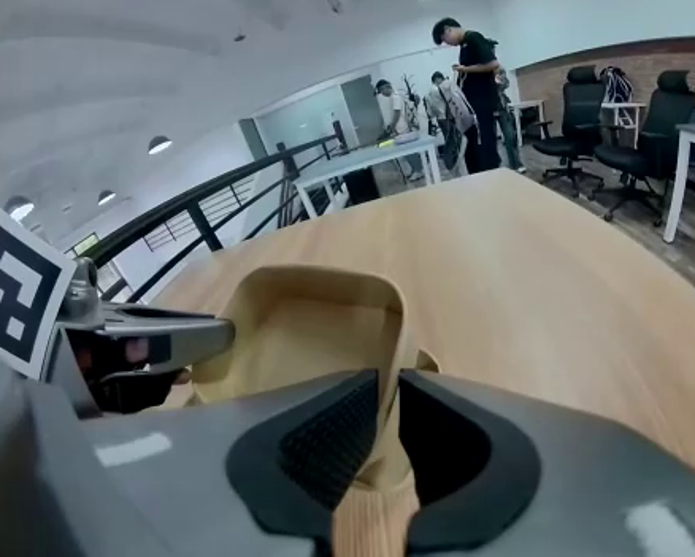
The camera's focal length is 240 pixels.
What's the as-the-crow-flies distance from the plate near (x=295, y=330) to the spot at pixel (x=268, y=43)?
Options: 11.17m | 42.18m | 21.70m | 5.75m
5.75m
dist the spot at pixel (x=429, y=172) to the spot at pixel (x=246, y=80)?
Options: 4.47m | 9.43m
4.47m
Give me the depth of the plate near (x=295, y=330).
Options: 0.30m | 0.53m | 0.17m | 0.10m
0.17m
